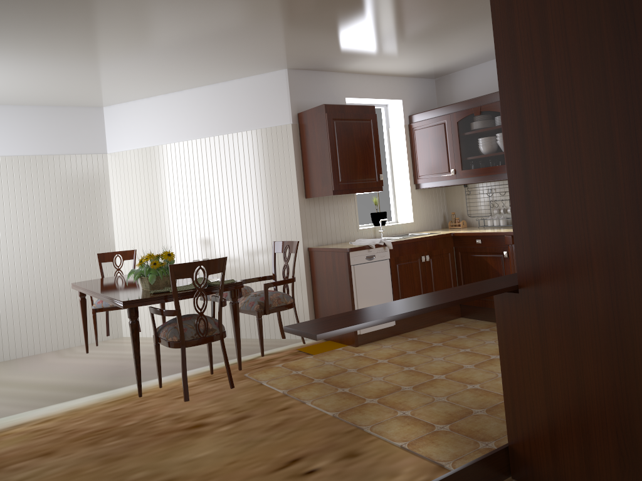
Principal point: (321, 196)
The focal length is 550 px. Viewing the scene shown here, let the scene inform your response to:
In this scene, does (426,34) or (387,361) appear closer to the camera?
(387,361)

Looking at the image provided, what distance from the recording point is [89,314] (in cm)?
569

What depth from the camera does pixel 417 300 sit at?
6.67 ft

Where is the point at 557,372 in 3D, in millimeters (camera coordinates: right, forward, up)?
(871, 2046, -653)

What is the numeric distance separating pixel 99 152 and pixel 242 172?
1.74m

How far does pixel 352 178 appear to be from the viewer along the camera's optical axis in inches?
188

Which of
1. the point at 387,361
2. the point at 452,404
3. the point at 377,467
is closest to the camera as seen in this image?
the point at 377,467

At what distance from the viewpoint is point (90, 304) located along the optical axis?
570cm

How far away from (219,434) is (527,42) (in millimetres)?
2478

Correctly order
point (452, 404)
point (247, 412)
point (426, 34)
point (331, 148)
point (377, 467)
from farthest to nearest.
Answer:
point (331, 148) → point (426, 34) → point (247, 412) → point (452, 404) → point (377, 467)

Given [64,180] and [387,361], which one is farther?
[64,180]

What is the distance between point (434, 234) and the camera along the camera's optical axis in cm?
515

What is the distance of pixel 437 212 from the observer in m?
5.95

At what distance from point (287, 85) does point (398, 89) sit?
1.33 meters

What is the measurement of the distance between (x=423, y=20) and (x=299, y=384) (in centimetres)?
270

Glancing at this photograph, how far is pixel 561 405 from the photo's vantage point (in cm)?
204

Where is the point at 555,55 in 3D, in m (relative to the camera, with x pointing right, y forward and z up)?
(0.83, 1.96, 0.50)

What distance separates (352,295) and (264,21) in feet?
7.33

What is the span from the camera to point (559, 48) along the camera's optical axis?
195 centimetres

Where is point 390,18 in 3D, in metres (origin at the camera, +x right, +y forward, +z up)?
(0.49, 3.89, 1.25)

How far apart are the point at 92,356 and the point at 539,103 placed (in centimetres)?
459

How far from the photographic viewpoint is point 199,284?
120 inches
